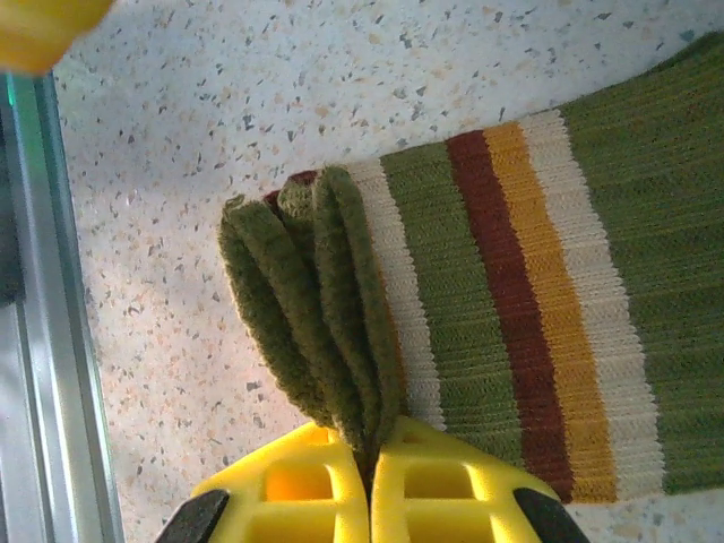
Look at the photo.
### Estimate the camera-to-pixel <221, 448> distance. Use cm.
Along the camera's viewing axis, pixel <221, 448> is 14.5cm out.

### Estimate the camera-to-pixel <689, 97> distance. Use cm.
Along the camera's viewing axis, pixel <689, 97> is 9.9cm out.

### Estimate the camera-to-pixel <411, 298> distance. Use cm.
Along the camera's viewing axis, pixel <411, 298> is 11.5cm out.

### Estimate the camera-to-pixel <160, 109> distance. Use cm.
Along the camera's viewing axis, pixel <160, 109> is 16.2cm out.

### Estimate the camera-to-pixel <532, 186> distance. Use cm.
Along the camera's viewing axis, pixel <532, 186> is 10.9cm out.

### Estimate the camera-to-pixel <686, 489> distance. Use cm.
Along the camera's viewing axis, pixel <686, 489> is 9.7cm out.

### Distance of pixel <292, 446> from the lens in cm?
Pixel <292, 446> lies at roughly 7.7cm from the camera.

